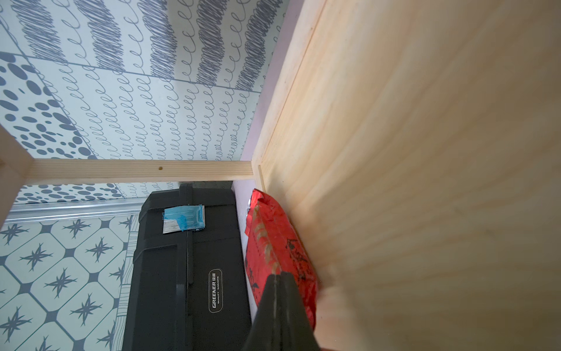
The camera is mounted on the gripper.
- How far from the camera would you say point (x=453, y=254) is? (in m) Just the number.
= 0.053
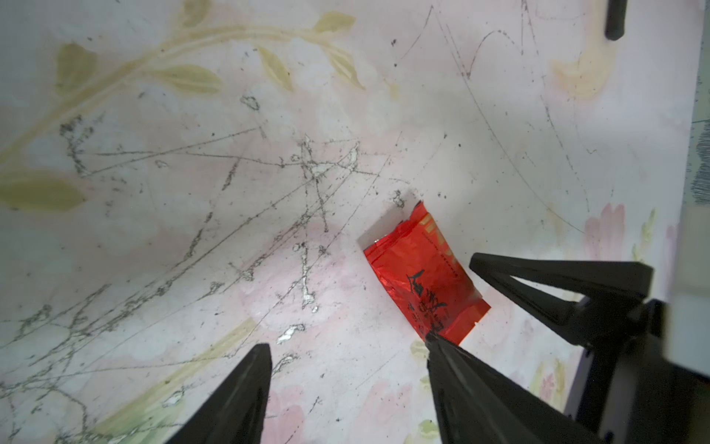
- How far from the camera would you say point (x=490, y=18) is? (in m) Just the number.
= 0.204
